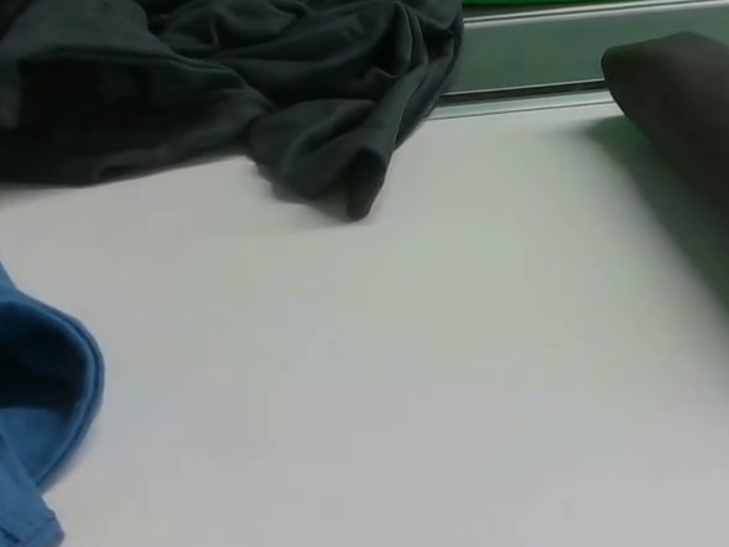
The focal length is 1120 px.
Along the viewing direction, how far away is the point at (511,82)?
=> 0.572 metres
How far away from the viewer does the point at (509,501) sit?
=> 0.331 metres
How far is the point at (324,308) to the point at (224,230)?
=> 0.074 metres
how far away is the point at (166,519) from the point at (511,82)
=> 0.321 metres
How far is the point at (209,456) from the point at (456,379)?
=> 0.086 metres
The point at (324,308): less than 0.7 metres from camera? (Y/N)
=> Y
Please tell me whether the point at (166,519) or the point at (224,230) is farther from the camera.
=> the point at (224,230)
